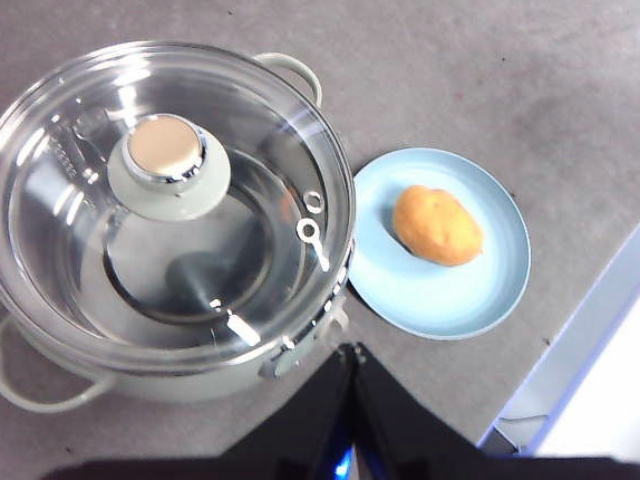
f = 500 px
Q1. Which side of the potato needs a block so the lid can't slide sideways into it, left or right, from the camera's view?
A1. Left

Q2. Turned a quarter turn clockwise, would the potato sit above the lid in the picture?
A2. No

Q3. If a pan meant to centre the plate seen at (488, 291) went the right way but far too far, which edge of the view would the plate seen at (488, 291) drift toward, left or right?
A3. Left

